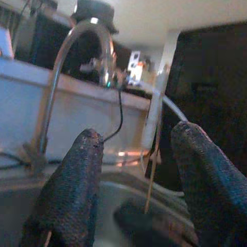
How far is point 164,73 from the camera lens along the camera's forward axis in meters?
0.580

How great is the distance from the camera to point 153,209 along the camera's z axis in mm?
472

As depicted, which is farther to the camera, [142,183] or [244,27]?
[142,183]

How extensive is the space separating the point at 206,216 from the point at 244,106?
437mm

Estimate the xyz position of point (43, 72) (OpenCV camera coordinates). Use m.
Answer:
(-0.169, -0.107, 0.439)

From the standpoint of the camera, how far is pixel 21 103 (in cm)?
44.5

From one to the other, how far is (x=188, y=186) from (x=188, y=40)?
534 mm

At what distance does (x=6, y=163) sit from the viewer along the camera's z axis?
0.434 meters

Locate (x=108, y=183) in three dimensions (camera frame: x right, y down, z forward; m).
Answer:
(-0.037, 0.145, 0.509)

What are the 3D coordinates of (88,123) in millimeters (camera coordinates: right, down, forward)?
(-96, -1, 566)

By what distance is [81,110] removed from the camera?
0.538 metres

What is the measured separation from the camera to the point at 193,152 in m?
0.079

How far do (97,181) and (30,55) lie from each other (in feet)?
1.751

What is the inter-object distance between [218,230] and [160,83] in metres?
0.546

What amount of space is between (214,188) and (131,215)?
470mm

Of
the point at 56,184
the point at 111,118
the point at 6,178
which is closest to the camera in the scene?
the point at 56,184

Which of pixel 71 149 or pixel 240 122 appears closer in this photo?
pixel 71 149

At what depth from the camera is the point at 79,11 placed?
62.7 cm

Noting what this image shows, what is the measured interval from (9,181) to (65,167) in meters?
0.396

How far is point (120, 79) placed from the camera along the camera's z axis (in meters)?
0.325

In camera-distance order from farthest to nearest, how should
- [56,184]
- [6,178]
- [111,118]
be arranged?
[111,118]
[6,178]
[56,184]

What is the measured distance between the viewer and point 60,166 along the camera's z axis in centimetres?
7.0

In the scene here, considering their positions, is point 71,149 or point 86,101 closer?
point 71,149
